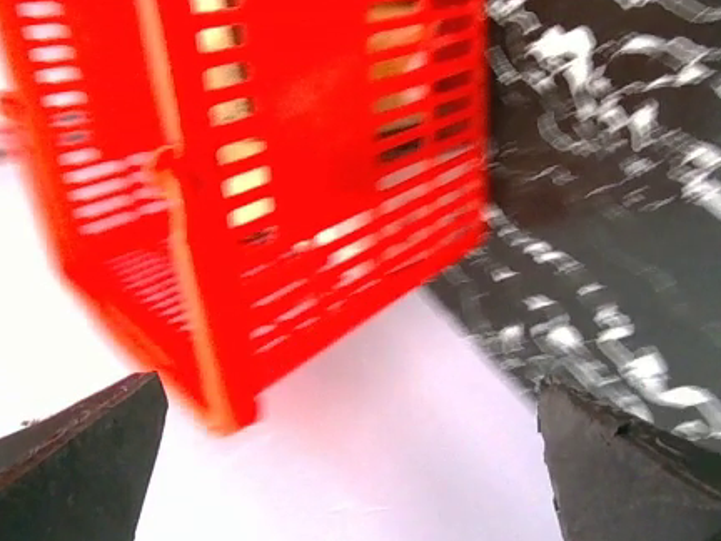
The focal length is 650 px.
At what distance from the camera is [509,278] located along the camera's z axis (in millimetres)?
478

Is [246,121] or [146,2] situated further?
[246,121]

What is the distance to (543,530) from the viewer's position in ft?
1.549

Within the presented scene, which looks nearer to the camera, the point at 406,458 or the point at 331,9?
the point at 331,9

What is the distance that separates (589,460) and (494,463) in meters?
0.410

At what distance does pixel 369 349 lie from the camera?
1.809ft

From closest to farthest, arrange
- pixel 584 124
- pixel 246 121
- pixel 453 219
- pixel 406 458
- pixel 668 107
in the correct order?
pixel 246 121 < pixel 668 107 < pixel 584 124 < pixel 453 219 < pixel 406 458

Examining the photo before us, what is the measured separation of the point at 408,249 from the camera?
1.352 ft

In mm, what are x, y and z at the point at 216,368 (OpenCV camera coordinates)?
(-71, 48, 317)

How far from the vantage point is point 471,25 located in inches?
15.83

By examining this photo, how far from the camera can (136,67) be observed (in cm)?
53.9

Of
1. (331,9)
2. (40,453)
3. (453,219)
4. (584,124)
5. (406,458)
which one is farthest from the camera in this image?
(406,458)

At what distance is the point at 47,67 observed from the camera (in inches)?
19.81

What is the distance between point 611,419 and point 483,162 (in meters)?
0.356

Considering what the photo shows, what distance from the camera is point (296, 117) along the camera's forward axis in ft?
1.067

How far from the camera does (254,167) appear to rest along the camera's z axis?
313 millimetres

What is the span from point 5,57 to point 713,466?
1.760 ft

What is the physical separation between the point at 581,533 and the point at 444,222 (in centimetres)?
32.6

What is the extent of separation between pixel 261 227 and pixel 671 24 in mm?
231

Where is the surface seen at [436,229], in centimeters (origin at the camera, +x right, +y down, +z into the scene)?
(5.0, -2.6, 42.9)

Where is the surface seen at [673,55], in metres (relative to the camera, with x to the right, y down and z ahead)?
(0.160, -0.110, 0.337)

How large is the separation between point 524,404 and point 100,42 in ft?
1.448
